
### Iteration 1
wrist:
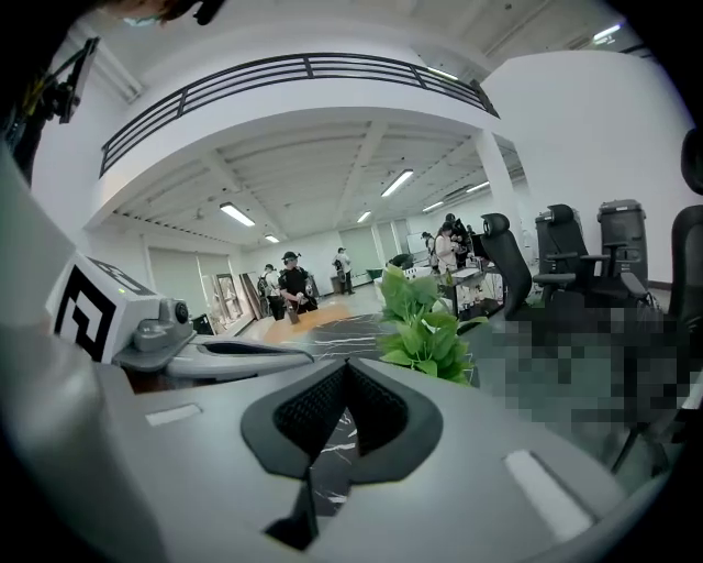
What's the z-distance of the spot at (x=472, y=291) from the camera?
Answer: 1.93 m.
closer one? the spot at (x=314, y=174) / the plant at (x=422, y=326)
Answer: The plant at (x=422, y=326).

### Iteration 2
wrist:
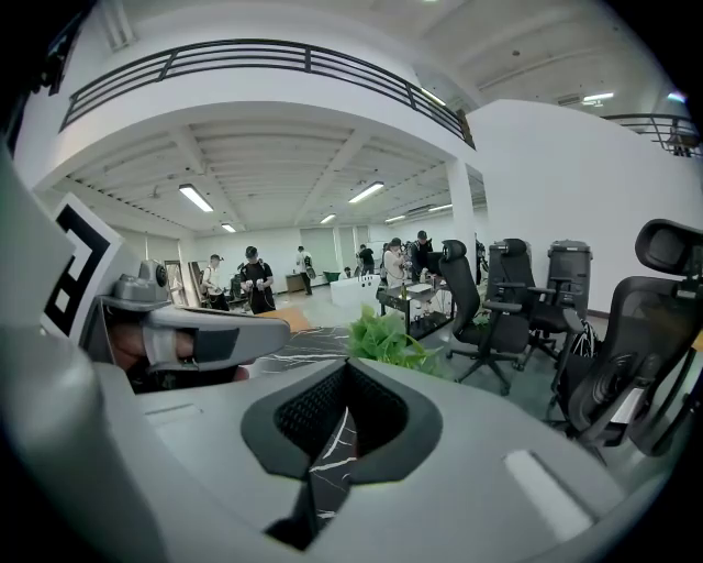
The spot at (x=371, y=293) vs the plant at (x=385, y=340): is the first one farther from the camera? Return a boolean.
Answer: True
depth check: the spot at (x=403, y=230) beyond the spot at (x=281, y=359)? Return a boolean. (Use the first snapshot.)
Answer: True
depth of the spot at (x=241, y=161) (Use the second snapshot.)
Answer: 1.75 m.
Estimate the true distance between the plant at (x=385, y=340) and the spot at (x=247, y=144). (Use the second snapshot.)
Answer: 2.45 m.
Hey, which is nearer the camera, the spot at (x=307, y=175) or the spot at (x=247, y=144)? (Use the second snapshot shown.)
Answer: The spot at (x=247, y=144).
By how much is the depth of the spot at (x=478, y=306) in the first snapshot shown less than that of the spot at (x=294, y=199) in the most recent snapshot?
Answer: 1.82 m.
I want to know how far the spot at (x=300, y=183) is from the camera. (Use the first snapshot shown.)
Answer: 2.65 m.
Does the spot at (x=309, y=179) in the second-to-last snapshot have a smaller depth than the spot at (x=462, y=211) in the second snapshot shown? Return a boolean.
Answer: False
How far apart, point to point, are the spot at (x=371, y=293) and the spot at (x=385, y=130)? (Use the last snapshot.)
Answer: 3.57 m.
